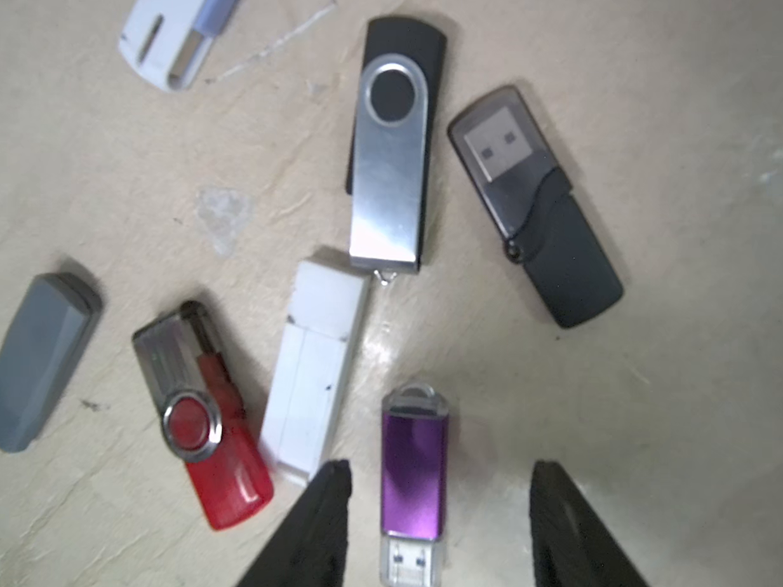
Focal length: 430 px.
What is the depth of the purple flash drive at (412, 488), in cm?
11.4
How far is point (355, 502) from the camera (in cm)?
12.3
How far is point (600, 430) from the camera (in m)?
0.111
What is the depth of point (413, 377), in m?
0.117
